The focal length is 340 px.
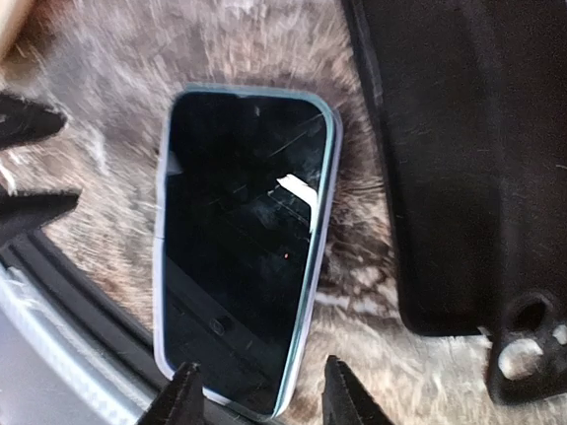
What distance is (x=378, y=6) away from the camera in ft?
0.353

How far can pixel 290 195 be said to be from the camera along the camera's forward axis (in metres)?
0.119

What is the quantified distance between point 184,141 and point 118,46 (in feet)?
0.273

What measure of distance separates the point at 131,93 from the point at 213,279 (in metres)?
0.105

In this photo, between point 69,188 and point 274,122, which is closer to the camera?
point 274,122

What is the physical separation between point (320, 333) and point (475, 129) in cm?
10.6

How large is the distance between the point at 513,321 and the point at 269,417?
11.6 cm

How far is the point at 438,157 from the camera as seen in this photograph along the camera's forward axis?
0.364ft

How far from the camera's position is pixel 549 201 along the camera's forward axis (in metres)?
0.079

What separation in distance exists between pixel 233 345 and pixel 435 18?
15.7 centimetres

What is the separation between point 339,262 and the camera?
13.7 centimetres

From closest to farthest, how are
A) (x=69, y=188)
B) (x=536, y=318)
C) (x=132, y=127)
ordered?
(x=536, y=318), (x=132, y=127), (x=69, y=188)

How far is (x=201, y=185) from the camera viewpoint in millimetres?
131

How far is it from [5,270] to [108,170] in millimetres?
185

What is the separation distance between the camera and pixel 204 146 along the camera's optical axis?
0.127 m

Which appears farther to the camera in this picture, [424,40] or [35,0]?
[35,0]

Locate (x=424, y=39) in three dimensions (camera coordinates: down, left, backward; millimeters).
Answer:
(-62, -52, -104)

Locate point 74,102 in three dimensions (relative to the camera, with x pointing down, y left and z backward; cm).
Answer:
(-6.8, 12.7, -17.2)

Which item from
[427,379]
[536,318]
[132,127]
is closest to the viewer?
[536,318]

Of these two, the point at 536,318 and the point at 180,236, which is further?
the point at 180,236

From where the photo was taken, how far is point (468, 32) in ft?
0.318

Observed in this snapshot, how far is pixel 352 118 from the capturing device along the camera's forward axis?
0.126m

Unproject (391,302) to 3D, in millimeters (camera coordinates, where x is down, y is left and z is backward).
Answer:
(37, -45, -133)
